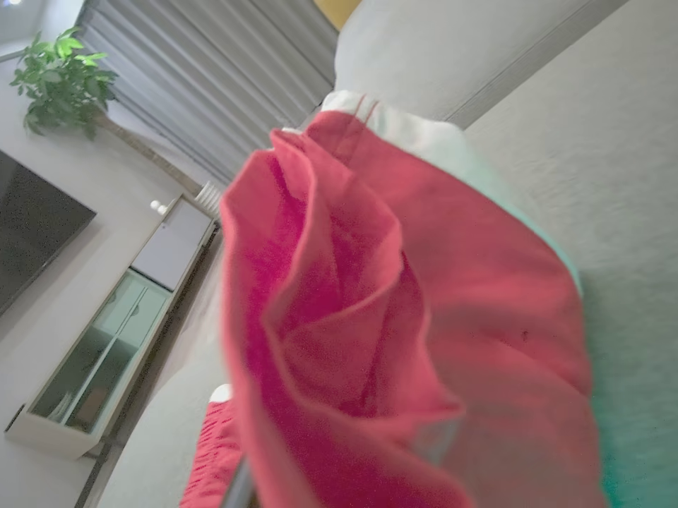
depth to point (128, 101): 3.5 meters
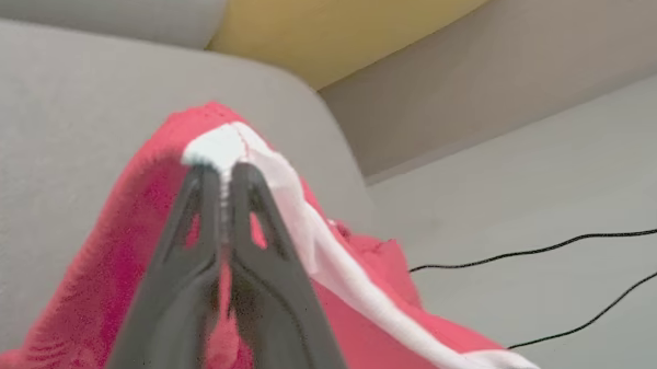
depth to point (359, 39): 0.8 meters
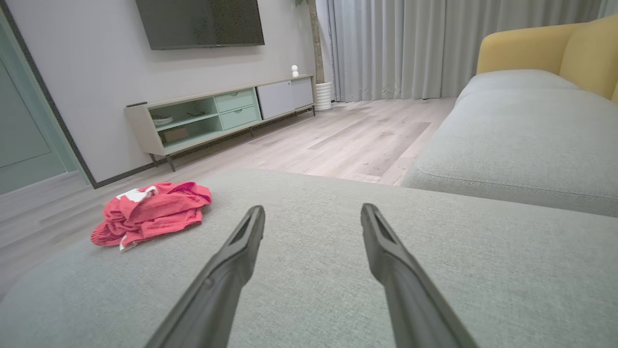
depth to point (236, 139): 2.5 meters
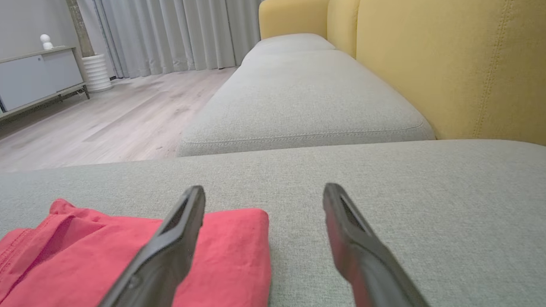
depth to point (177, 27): 3.5 meters
